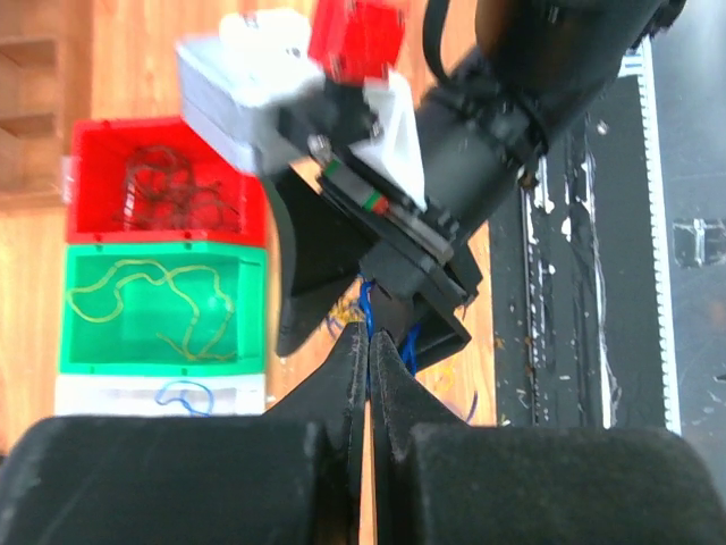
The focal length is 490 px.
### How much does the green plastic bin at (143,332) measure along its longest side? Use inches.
about 7.2 in

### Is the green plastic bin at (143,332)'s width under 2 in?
no

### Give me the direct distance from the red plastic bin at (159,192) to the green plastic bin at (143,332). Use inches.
about 5.9 in

